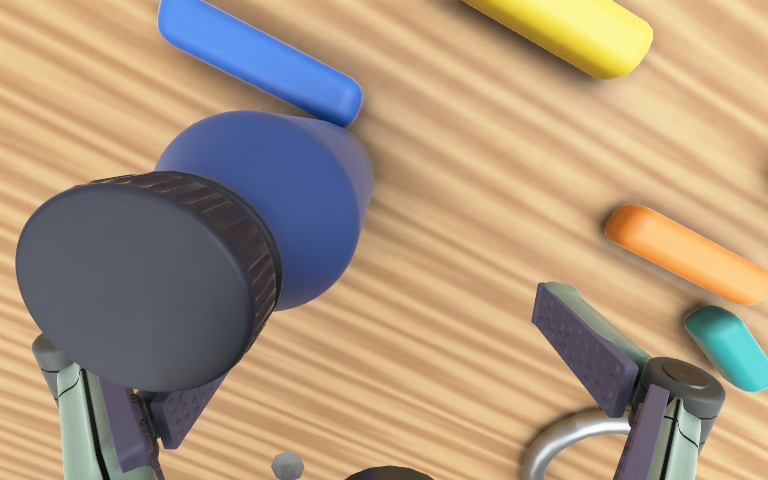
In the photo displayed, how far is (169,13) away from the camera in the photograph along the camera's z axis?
0.126 meters

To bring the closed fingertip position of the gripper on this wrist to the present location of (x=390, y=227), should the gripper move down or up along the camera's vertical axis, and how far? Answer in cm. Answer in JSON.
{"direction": "up", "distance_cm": 3.2}

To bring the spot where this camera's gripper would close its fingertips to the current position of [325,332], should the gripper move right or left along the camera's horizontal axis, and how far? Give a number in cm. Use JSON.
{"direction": "left", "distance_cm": 3.8}

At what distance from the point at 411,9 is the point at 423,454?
0.908 ft

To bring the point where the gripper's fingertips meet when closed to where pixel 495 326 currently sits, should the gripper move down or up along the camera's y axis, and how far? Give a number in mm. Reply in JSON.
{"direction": "down", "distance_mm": 28}

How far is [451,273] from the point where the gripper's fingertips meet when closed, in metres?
0.067

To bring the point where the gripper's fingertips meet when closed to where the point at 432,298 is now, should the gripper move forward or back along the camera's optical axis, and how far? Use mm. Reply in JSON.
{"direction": "forward", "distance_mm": 60}

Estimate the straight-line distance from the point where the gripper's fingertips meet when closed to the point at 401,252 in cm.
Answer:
5.5

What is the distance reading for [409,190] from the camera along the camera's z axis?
169 mm

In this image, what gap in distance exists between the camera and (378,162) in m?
0.165

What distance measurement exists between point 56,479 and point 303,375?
0.754ft

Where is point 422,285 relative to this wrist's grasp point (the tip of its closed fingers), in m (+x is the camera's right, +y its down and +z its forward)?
(0.022, 0.002, 0.057)

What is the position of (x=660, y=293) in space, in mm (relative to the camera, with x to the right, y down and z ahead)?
(163, 31, 186)

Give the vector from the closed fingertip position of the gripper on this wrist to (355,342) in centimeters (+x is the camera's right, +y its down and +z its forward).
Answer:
(-1.9, 4.0, 7.1)

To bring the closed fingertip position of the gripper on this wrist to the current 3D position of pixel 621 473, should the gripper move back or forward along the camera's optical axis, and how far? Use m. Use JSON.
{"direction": "back", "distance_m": 0.073}

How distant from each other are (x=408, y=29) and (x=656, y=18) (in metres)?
0.111

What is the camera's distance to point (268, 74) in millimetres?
133

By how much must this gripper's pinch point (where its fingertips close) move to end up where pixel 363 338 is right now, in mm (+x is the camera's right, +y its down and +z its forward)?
(-14, 37, 70)

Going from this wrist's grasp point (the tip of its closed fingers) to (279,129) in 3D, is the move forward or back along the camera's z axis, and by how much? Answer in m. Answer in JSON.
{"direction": "back", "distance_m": 0.057}

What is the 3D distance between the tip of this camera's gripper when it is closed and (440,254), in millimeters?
62
